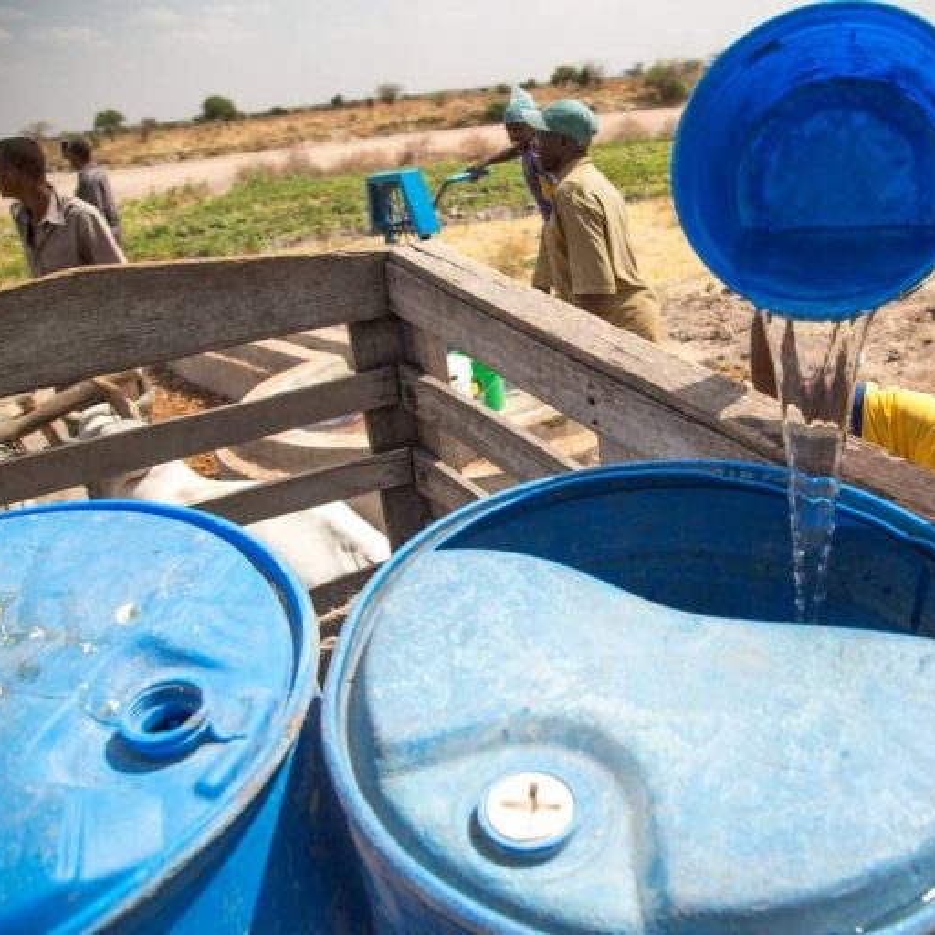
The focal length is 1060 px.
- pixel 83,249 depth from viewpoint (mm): 3849
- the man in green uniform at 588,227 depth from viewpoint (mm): 3391
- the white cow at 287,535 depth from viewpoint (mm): 2575
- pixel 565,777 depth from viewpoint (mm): 1090
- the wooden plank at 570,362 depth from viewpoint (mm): 1775
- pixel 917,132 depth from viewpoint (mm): 1351
